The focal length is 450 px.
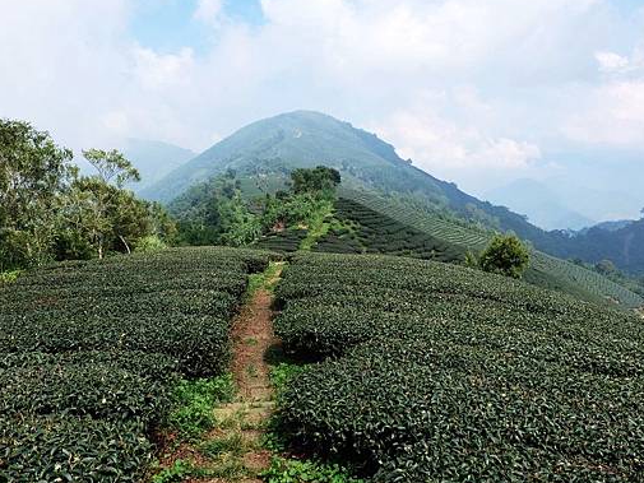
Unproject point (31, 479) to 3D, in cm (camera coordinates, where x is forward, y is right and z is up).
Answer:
(561, -363, -298)

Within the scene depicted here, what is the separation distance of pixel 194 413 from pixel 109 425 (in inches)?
94.7

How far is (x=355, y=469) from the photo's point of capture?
759 centimetres

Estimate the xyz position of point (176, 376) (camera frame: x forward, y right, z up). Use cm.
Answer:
(958, -309, -288)

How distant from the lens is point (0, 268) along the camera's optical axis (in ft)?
79.8

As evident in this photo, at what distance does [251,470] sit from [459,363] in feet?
16.5

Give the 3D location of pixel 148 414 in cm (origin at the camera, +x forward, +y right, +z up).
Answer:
(790, -304, -304)

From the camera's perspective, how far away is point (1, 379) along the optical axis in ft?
28.1

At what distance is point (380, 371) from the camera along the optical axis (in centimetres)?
926

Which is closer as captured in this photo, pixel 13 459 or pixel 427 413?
pixel 13 459

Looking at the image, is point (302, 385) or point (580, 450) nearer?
point (580, 450)

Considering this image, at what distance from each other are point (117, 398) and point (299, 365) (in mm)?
5519

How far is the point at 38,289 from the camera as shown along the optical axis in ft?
57.2

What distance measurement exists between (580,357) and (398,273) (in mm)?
10394

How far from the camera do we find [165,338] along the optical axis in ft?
36.4

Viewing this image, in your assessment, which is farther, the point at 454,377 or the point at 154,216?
the point at 154,216

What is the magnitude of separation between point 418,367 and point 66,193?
31109 mm

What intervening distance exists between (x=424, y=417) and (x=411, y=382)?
3.74ft

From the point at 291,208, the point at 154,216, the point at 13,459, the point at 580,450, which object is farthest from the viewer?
the point at 291,208

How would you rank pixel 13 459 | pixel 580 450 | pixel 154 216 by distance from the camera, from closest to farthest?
pixel 13 459, pixel 580 450, pixel 154 216

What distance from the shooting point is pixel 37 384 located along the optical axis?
834cm

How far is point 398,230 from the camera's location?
78632mm

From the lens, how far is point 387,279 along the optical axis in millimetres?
19095
